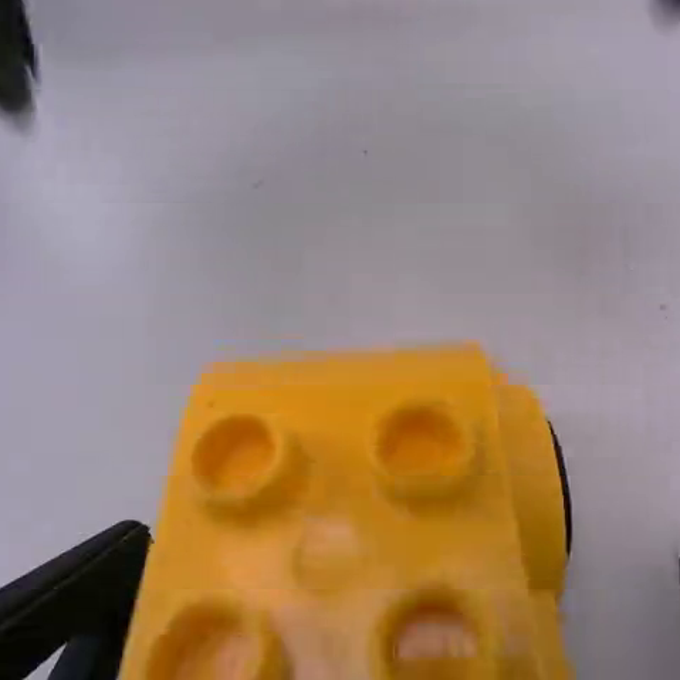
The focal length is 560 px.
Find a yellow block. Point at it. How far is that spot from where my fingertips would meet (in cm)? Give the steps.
Where the fingertips would meet: pixel (423, 550), depth ≈ 9.5 cm
Yellow block: pixel (362, 524), depth ≈ 6.1 cm
Forward = object depth - fingertip depth = 6.1 - 9.5 = -3.4 cm
Right of the fingertips ≈ -0.7 cm
Down from the fingertips ≈ -1.5 cm
Total distance = √(forward² + right² + down²) = √((-3.4)² + (-0.7)² + (-1.5)²) = 3.8 cm
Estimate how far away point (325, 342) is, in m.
0.138
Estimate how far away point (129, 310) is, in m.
0.149
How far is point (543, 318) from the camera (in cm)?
13.8
